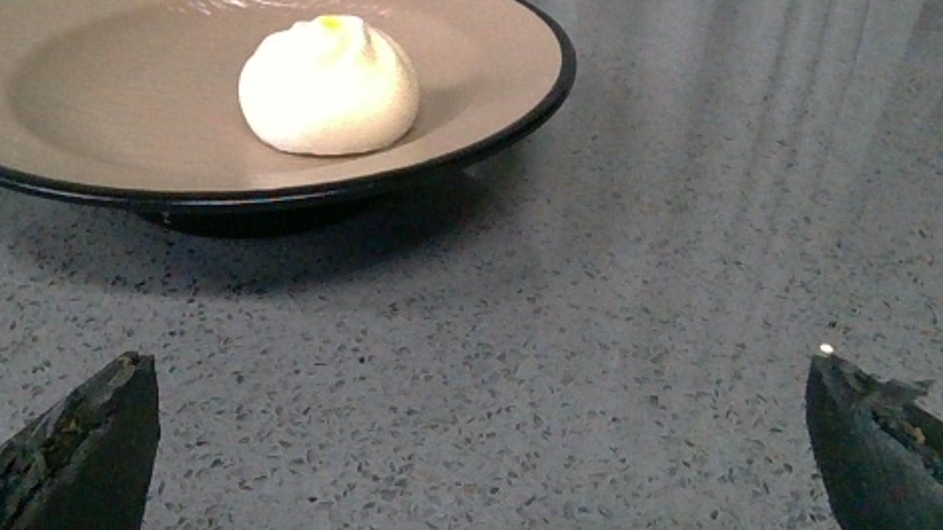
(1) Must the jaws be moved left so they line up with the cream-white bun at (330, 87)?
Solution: yes
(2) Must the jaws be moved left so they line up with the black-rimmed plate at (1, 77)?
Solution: yes
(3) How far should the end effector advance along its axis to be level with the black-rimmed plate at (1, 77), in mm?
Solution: 173
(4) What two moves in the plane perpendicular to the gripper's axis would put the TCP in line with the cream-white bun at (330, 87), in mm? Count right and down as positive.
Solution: (-30, 24)
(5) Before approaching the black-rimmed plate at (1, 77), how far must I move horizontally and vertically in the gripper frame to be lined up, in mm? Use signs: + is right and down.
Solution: (-142, 28)
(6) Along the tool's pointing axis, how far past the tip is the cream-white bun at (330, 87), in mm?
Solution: 154
